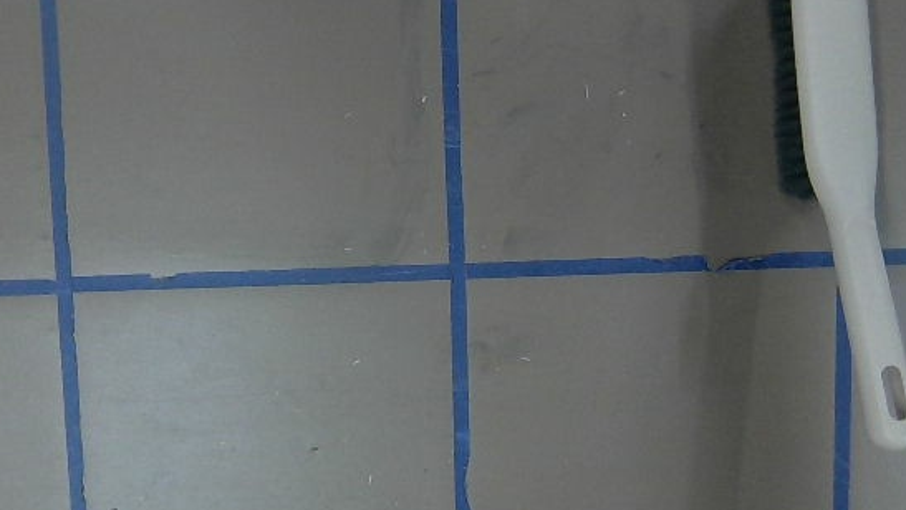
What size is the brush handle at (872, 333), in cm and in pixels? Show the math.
Actual size: about 12.1 cm
Edges: (849, 220), (897, 447)
Apparent size = sqrt((897 - 849)^2 + (447 - 220)^2) = 232 px
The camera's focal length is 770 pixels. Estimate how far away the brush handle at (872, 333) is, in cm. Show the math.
Distance = focal length * actual size / apparent size = 770 * 12.1 / 232 = 40.2 cm
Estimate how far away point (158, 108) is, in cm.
46.9
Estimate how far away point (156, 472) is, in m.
0.487
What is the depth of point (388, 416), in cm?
48.2
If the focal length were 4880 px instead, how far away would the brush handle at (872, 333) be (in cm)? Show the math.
Distance = focal length * actual size / apparent size = 4880 * 12.1 / 232 = 254.5 cm
